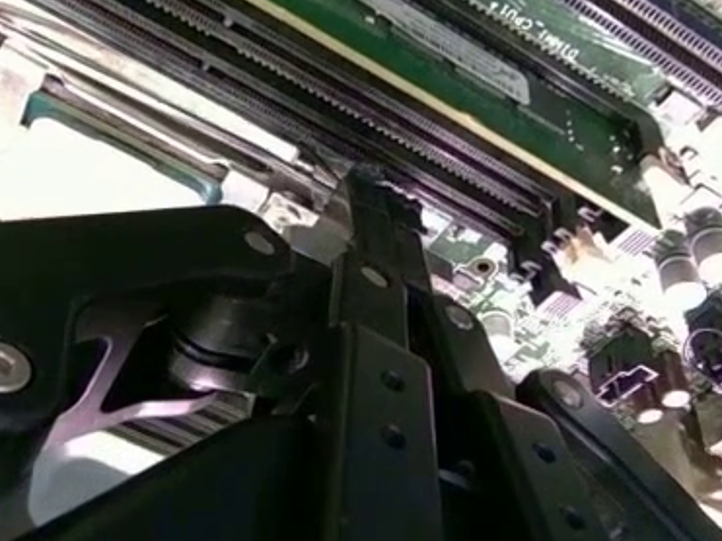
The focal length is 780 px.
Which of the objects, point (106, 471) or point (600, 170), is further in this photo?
point (106, 471)

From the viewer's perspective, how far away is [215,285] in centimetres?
10.1

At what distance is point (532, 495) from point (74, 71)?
114mm

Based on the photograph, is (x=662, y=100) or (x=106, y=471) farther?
(x=106, y=471)

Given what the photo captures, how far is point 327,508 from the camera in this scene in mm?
68

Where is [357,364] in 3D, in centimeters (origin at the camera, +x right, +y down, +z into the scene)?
(-0.1, 1.1, 8.9)

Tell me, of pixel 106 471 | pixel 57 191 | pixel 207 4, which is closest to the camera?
pixel 207 4

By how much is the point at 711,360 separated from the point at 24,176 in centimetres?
15.0

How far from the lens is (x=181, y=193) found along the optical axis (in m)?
0.16

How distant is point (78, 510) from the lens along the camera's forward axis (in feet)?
0.21

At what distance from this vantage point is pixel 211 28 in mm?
137

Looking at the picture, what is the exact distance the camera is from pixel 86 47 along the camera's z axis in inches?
5.64

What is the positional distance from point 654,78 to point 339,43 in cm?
6.5

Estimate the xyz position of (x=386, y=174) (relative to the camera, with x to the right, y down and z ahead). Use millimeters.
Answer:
(5, -19, 151)

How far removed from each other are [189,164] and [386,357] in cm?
8.1

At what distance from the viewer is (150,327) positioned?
0.10m

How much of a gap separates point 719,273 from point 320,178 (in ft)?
0.27

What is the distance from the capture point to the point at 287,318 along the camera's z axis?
0.11 m

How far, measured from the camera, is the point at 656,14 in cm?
12.0

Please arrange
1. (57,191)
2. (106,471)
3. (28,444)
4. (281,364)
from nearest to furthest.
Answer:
1. (28,444)
2. (281,364)
3. (57,191)
4. (106,471)

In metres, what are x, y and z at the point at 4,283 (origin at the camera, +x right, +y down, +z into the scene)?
(-0.037, 0.001, 0.079)

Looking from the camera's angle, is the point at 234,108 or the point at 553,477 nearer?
the point at 553,477

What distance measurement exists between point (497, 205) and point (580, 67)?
0.03 metres
